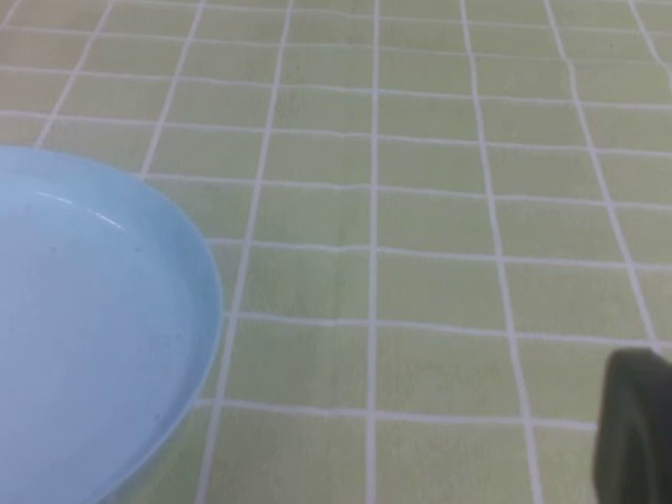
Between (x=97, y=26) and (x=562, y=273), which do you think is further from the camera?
(x=97, y=26)

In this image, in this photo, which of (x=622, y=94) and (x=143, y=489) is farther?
(x=622, y=94)

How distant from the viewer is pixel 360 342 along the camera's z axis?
13.06 inches

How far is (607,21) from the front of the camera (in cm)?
54.7

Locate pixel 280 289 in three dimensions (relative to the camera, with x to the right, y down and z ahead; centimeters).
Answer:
(-2.1, 1.5, 35.2)

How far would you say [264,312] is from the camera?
1.122 feet

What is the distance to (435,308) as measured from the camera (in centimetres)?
34.9

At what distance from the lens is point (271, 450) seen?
293 millimetres

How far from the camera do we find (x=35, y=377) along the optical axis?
30.8cm

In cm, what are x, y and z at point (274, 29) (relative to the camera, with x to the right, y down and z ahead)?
(-3.5, -12.7, 52.3)

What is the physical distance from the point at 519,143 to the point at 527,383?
15.7 cm

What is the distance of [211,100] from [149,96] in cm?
3.1

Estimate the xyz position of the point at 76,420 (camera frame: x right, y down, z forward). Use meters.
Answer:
(-0.083, 0.054, 0.295)

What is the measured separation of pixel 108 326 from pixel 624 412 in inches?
9.67

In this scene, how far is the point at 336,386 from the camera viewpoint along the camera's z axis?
315 mm

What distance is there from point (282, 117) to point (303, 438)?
19.8cm

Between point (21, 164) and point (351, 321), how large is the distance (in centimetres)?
15.1

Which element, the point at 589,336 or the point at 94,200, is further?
the point at 94,200

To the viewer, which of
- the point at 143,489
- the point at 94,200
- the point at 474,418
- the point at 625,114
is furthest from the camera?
the point at 625,114

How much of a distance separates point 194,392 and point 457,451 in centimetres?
8.6

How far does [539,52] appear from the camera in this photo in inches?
20.24

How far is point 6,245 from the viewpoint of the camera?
358 millimetres

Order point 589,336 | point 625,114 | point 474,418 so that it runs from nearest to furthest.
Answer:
point 474,418, point 589,336, point 625,114
